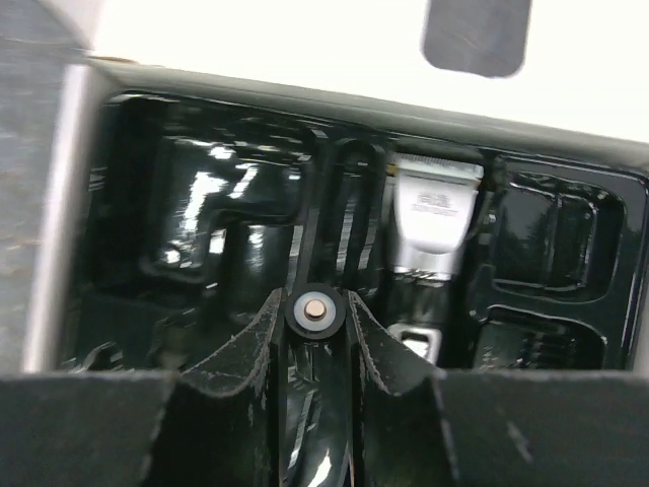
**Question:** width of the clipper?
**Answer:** 1.3 inches, roughly.

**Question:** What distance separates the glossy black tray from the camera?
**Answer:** 7.2 inches, roughly.

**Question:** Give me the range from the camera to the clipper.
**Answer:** Depth: 7.4 inches.

